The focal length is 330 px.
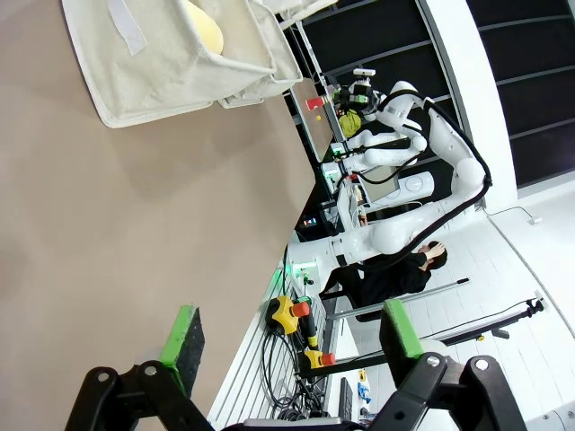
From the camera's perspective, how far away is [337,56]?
4348 mm

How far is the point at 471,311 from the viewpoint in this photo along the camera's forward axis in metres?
2.712

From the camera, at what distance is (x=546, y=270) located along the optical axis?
8.438 feet

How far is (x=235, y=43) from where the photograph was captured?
1.610 ft

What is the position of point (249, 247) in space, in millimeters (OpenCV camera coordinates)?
(-62, 44, 530)

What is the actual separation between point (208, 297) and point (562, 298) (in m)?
3.236

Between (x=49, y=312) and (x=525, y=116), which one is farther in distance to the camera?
(x=525, y=116)

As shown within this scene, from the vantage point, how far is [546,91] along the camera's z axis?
10.985ft

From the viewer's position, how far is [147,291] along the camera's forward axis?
0.296 m

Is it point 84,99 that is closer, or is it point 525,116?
point 84,99

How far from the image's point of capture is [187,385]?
11.6cm

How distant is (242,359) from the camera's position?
0.661 metres

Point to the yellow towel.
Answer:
(205, 27)

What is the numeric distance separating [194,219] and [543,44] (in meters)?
5.274

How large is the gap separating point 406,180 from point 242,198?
4.427 m

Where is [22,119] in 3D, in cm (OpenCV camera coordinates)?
(-21.9, -8.3, 19.6)

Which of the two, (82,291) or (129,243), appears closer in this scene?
(82,291)

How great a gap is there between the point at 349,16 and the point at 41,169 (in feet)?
16.165
